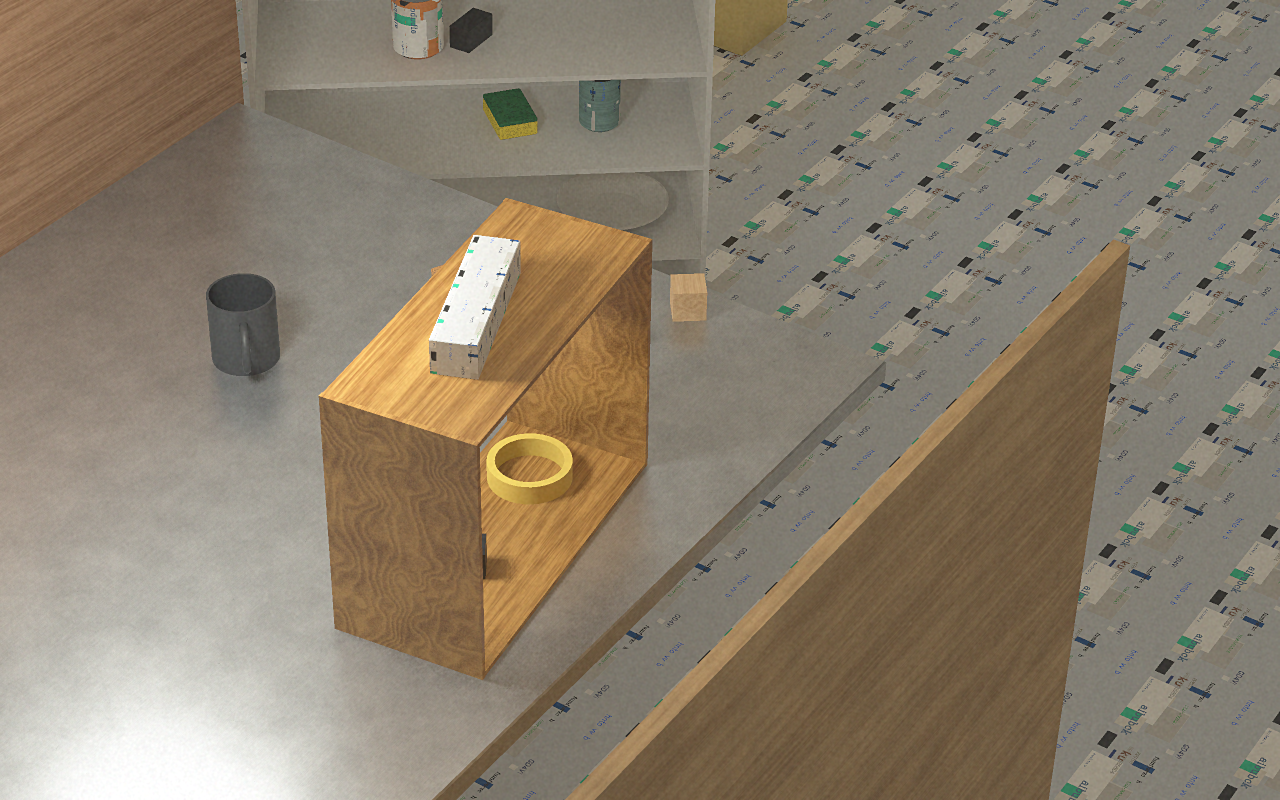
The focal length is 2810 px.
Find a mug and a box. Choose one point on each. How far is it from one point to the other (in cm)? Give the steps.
Mug: at (243, 324), depth ≈ 316.8 cm
Box: at (475, 307), depth ≈ 274.9 cm
Difference in the image plane ≈ 28.6 cm
Depth difference = 316.8 - 274.9 = 41.9 cm
Straight-line distance = √(difference in the image plane² + depth difference²) = √(28.6² + 41.9²) = 50.7 cm
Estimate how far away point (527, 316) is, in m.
2.81
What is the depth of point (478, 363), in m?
2.71
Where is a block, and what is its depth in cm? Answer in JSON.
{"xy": [688, 297], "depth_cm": 329.9}
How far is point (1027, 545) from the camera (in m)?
3.06
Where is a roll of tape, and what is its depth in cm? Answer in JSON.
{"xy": [531, 448], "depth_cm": 309.9}
